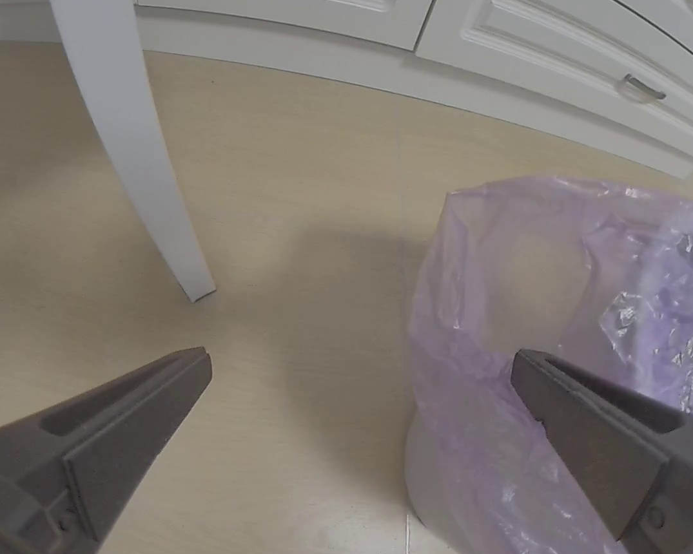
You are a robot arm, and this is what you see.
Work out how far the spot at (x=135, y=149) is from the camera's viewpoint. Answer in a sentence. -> The depth is 12.2 cm.
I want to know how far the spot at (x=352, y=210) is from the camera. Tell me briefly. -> About 36.8 cm.
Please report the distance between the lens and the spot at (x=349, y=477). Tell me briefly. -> 27.0 cm or so.
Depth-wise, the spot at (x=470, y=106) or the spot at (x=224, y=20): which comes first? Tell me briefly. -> Looks like the spot at (x=224, y=20).
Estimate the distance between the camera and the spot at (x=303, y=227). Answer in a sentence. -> The spot at (x=303, y=227) sits about 34.7 cm away.
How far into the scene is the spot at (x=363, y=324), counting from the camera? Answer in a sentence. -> The camera is 32.2 cm from the spot at (x=363, y=324).
